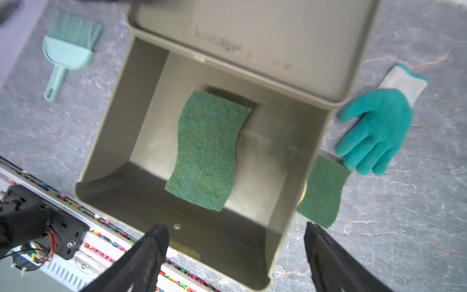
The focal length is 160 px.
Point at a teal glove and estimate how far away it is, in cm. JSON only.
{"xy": [373, 131], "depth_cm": 30.8}
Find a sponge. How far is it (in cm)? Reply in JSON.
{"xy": [207, 151], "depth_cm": 17.6}
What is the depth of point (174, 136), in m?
0.204
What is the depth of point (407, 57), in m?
0.335
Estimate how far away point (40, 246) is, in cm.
33.2
